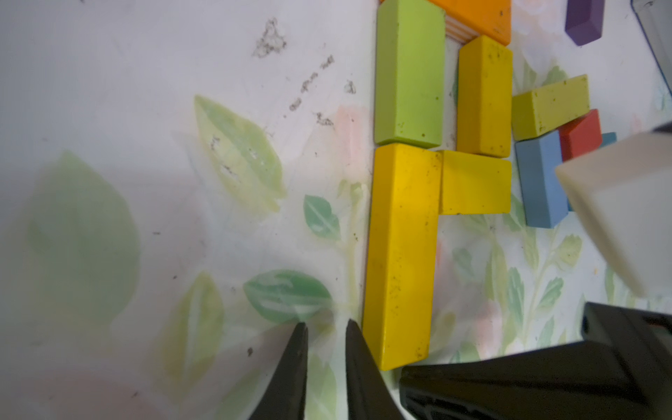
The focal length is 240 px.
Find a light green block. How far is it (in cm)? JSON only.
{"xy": [411, 21], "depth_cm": 10.3}
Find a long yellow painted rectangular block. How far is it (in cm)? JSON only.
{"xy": [407, 167], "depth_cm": 10.2}
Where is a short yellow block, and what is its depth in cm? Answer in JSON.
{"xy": [474, 177], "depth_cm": 12.4}
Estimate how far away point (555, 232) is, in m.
0.200
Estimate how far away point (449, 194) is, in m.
0.116
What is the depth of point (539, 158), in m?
0.158
